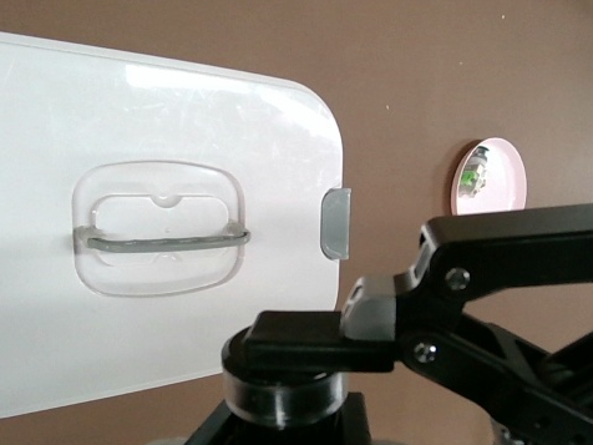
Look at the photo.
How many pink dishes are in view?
There is one pink dish.
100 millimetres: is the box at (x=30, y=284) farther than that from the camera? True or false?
True
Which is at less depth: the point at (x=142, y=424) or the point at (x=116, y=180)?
The point at (x=116, y=180)
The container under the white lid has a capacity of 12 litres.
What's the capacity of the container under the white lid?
Its capacity is 12 litres.
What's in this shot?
A white plastic lid with a grey handle and a small pink dish with a few bits in it sit on a brown surface, with black robot or gripper hardware in the foreground.
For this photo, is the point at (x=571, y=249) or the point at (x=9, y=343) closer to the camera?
The point at (x=571, y=249)
